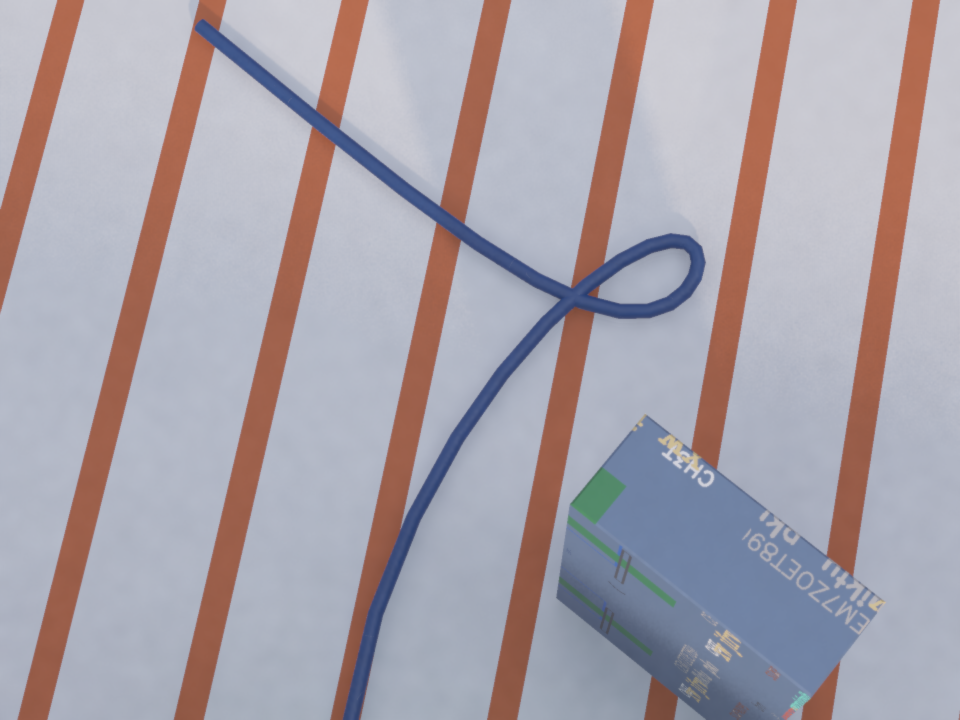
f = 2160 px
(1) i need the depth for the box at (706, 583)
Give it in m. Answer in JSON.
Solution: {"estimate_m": 0.674}
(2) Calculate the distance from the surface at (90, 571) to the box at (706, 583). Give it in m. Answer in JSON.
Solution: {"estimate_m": 0.291}
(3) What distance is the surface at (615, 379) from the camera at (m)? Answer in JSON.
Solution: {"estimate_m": 0.877}
